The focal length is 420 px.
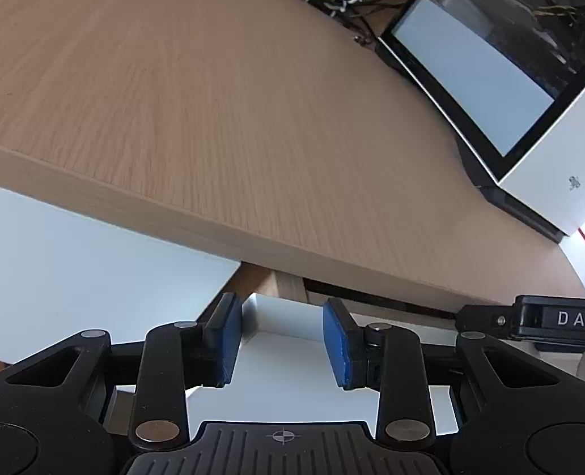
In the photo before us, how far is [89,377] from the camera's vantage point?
73mm

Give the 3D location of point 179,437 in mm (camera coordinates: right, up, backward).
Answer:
(-18, -33, -60)

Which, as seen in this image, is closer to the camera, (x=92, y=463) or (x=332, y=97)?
(x=92, y=463)

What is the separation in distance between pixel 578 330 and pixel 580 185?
0.257 m

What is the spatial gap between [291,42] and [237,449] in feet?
1.191

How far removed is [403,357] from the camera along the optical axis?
0.087 metres

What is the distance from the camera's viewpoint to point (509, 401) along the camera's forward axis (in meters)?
0.065

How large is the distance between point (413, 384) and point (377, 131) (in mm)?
275

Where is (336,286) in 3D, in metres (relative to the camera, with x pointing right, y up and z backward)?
(0.020, -0.022, -0.188)

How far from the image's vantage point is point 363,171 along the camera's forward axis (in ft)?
0.824

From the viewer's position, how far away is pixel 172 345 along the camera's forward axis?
0.090m

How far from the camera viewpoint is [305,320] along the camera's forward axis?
147 mm

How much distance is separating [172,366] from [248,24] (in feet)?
1.032

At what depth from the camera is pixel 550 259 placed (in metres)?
0.373

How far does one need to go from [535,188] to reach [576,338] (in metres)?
0.212

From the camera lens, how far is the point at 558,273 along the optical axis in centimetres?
36.1

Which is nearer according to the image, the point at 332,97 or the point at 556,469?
the point at 556,469

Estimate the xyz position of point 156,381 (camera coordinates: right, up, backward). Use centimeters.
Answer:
(-2.6, -2.9, -7.5)

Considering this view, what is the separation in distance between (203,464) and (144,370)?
31 mm

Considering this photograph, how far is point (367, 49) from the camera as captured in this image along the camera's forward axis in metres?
0.558
